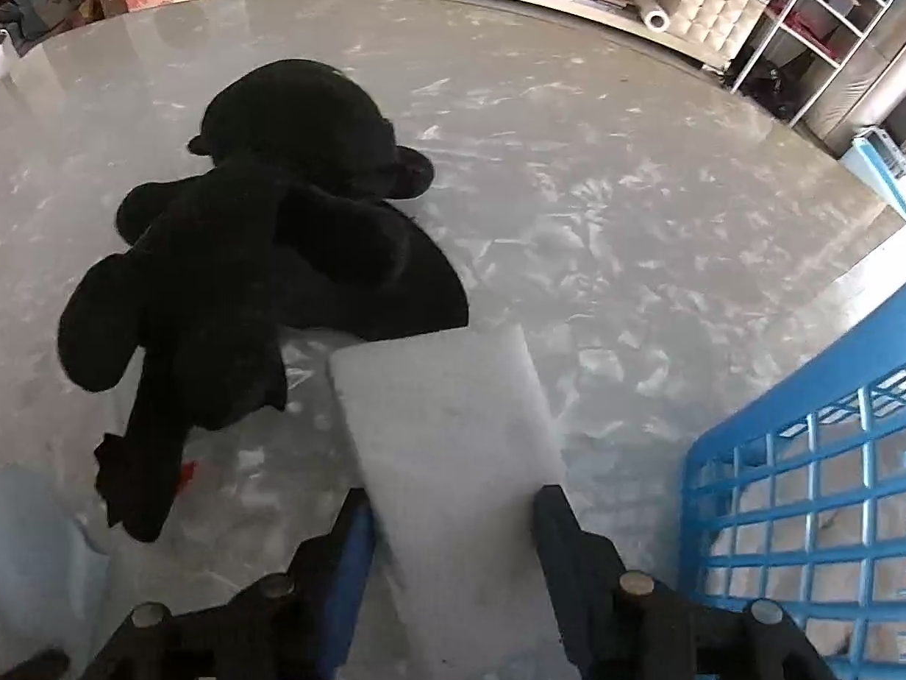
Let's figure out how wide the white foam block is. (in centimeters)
about 5.4 cm
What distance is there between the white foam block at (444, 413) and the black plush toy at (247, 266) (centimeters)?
about 6.6 cm
